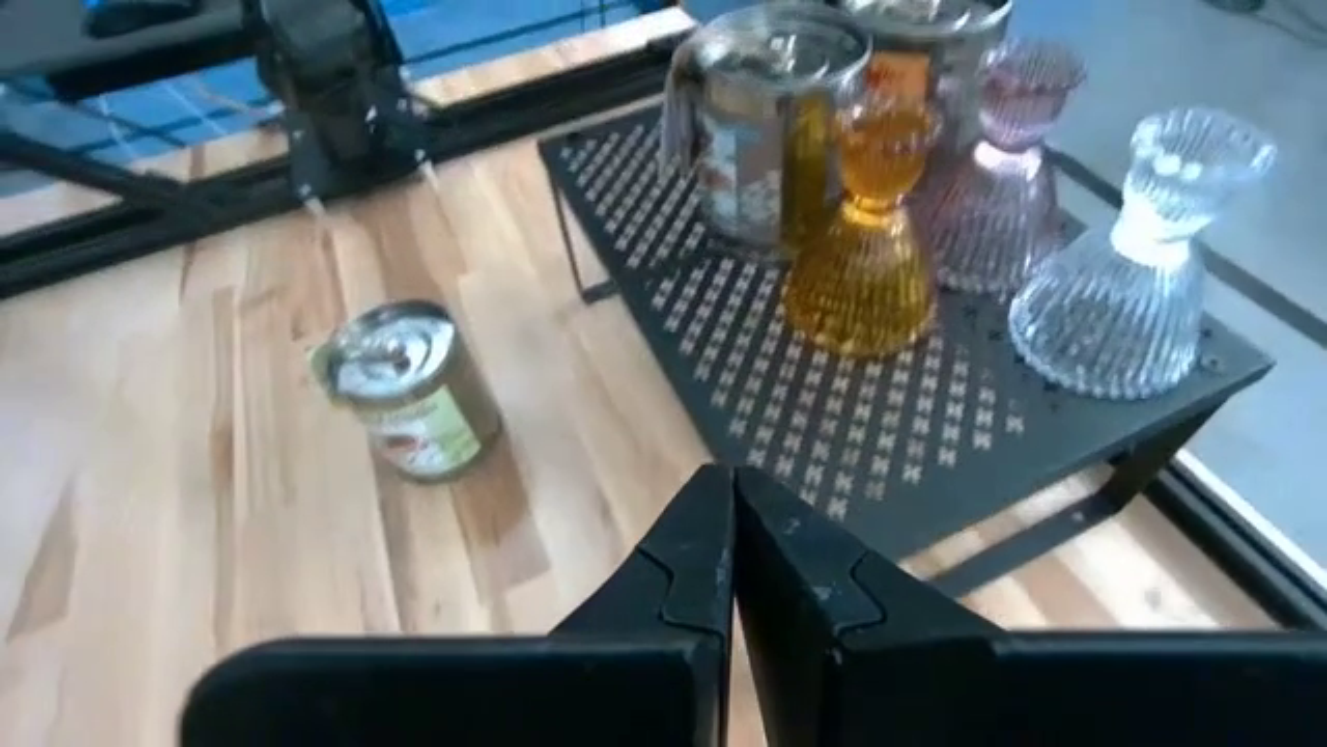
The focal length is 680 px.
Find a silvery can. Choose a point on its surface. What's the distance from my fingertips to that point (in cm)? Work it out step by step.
Where the fingertips would meet: pixel (742, 491), depth ≈ 10.9 cm
Silvery can: pixel (394, 366), depth ≈ 37.1 cm
Ahead = object depth - fingertip depth = 37.1 - 10.9 = 26.2 cm
Right of the fingertips ≈ -16.7 cm
Down from the fingertips ≈ -2.4 cm
Straight-line distance = sqrt(ahead^2 + right^2 + down^2) = sqrt(26.2^2 + (-16.7)^2 + (-2.4)^2) = 31.2 cm
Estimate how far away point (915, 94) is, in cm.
29.3
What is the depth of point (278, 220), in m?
0.61
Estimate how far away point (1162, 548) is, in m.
0.35
